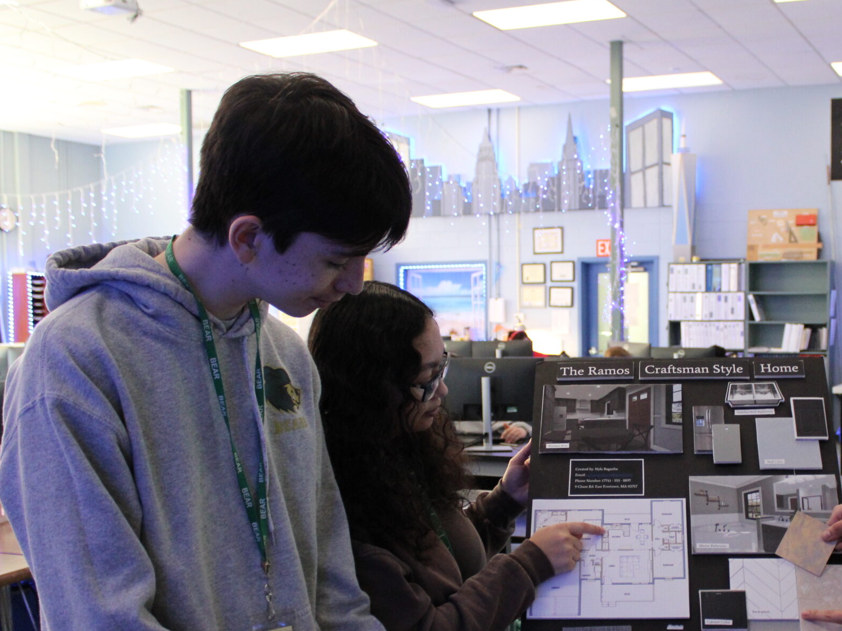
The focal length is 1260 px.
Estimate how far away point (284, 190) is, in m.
1.397
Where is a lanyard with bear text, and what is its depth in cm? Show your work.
Pixel: (219, 386)
Edges: (176, 239), (271, 617)
Size in the image = sqrt((271 - 176)^2 + (617 - 239)^2) = 390 px
Real size ≈ 46.6 cm
Distance = focal length * real size / size in the image = 1260 * 46.6 / 390 = 150.6 cm
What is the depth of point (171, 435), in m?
1.426
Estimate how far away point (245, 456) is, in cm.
151.5
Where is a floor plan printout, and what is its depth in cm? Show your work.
Pixel: (619, 560)
Edges: (539, 586), (686, 549)
Size in the image = sqrt((686 - 539)^2 + (586 - 549)^2) = 152 px
Real size ≈ 21.7 cm
Distance = focal length * real size / size in the image = 1260 * 21.7 / 152 = 179.9 cm
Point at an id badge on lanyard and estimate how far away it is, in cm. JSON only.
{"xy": [255, 509], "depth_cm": 150.6}
